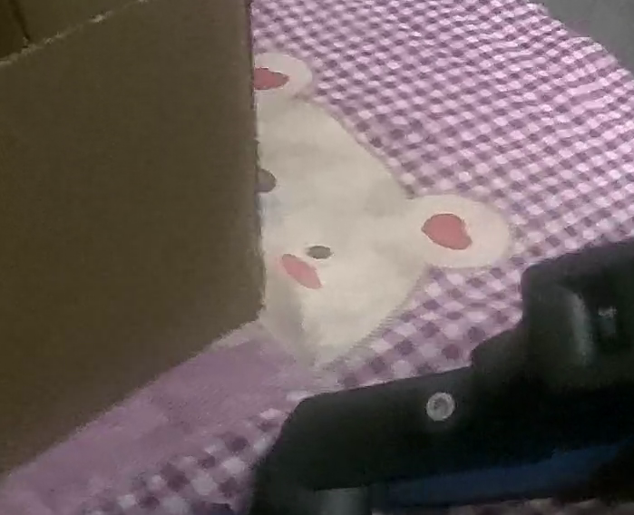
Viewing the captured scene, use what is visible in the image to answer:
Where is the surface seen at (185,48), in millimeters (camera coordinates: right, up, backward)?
(-25, 42, -128)

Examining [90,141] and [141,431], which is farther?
[141,431]

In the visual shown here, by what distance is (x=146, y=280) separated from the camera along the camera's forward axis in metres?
0.17

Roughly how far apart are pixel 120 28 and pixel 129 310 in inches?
3.10

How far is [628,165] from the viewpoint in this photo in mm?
278

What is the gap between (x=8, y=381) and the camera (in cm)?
15.3

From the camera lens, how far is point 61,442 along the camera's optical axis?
0.612ft

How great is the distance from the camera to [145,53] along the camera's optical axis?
122mm

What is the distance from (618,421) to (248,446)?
124mm

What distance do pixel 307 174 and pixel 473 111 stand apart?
0.281 ft

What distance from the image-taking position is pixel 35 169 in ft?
0.40

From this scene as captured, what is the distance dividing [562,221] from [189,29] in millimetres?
177

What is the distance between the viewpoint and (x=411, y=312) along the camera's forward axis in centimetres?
22.2

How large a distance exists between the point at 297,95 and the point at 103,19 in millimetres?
193

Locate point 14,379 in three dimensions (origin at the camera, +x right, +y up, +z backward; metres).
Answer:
(-0.075, -0.028, -0.154)

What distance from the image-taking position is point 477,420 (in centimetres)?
11.4

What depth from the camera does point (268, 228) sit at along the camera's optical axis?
0.804 feet

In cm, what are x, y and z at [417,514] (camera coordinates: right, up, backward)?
(2.0, -5.0, -12.5)

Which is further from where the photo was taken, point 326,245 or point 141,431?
point 326,245

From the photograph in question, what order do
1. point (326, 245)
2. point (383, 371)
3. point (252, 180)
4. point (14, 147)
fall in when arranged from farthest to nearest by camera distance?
point (326, 245) → point (383, 371) → point (252, 180) → point (14, 147)

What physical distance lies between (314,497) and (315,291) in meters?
0.10

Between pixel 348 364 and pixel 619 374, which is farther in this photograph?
pixel 348 364

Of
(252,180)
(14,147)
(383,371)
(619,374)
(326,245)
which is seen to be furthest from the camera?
(326,245)
